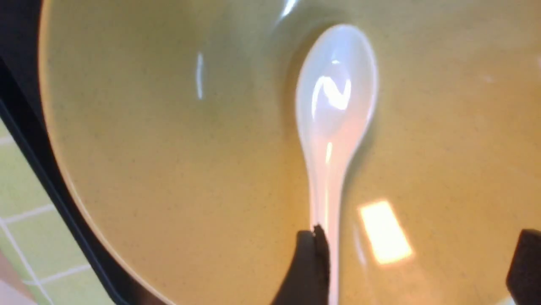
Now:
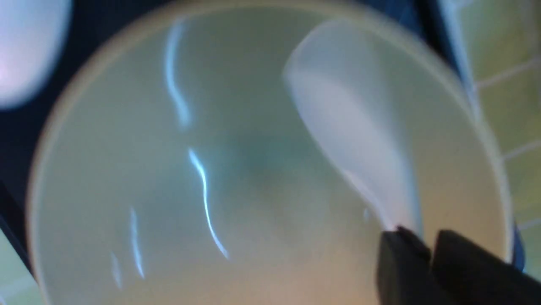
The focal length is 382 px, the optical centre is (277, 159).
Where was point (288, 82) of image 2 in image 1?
out of view
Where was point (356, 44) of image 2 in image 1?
out of view
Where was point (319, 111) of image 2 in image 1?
out of view
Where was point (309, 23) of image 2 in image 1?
out of view
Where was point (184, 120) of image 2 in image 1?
out of view
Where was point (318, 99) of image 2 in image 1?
out of view
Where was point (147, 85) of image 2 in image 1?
out of view
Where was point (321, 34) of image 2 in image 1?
out of view
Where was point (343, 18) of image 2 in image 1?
out of view
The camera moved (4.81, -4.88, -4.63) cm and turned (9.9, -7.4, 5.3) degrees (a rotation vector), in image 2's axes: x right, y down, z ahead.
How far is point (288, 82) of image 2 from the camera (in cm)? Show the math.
In image 1: out of view, so can't triangulate
Estimated depth ≈ 23.4 cm
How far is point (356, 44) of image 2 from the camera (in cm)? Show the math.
In image 1: out of view, so can't triangulate
Estimated depth ≈ 22.5 cm
